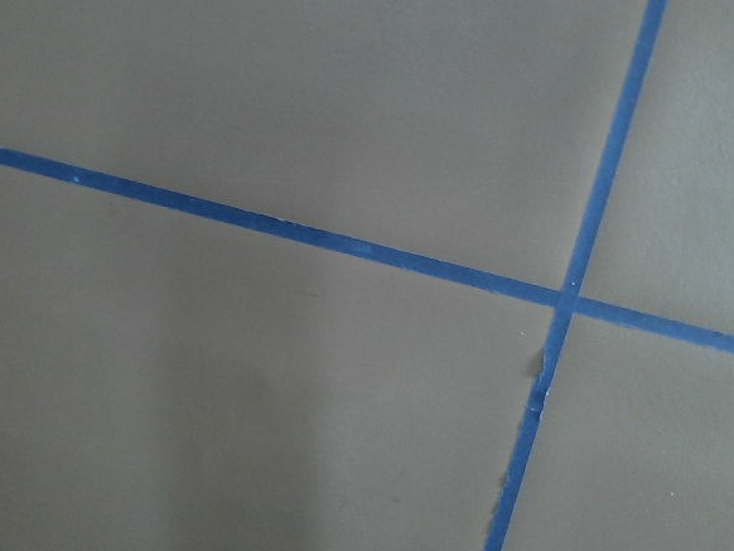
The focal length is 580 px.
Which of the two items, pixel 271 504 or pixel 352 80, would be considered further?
pixel 271 504

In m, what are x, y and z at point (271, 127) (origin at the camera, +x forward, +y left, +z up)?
(0.327, 0.054, 0.083)

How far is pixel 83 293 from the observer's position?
1.098 feet

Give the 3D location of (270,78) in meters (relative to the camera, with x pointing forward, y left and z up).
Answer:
(0.324, 0.054, 0.110)

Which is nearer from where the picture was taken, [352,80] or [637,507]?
[352,80]

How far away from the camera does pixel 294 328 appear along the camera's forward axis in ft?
1.108

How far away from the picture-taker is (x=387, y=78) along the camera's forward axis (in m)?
0.325

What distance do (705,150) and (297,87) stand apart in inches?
9.18

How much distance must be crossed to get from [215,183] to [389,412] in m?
0.166

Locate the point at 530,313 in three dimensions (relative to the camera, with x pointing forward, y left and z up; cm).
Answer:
(33.8, -9.4, -2.2)

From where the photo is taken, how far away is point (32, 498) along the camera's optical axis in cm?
34.6

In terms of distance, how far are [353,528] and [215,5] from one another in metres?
0.312

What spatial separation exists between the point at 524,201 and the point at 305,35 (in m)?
0.154

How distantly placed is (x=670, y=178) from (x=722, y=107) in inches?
1.90

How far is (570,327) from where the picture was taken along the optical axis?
0.339 m

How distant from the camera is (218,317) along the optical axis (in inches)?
13.25

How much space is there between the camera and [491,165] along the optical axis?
330mm

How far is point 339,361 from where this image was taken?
0.340 meters

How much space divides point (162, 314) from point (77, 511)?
0.428 ft

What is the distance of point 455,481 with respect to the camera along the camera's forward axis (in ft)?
1.140
